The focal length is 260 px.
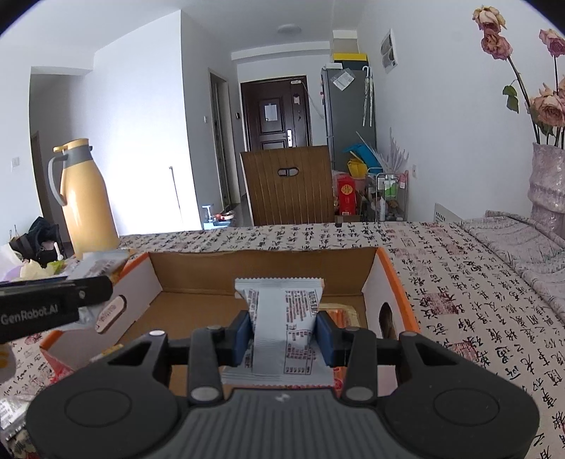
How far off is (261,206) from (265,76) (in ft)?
13.34

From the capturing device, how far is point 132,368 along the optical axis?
6.0cm

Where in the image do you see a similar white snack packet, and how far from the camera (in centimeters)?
(283, 304), 13.3 centimeters

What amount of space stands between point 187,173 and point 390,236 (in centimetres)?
255.9

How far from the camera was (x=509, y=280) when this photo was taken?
12.31 inches

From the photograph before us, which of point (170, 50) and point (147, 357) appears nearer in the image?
point (147, 357)

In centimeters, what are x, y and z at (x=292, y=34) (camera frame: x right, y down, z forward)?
(13.7, -336.9, 295.5)

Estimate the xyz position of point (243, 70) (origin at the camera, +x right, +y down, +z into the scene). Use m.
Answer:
(-0.716, -3.333, 3.851)

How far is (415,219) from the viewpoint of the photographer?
172.6 centimetres

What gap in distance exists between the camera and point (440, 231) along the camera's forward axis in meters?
0.52

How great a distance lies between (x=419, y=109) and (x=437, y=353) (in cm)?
182.5

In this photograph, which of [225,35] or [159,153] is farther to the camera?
[225,35]

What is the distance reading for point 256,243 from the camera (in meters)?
0.54

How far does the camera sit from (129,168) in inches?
102.09

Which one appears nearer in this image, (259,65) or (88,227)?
(88,227)

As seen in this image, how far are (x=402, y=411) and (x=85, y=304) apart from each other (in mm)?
168

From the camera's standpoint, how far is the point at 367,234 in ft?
1.77

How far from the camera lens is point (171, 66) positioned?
2080mm
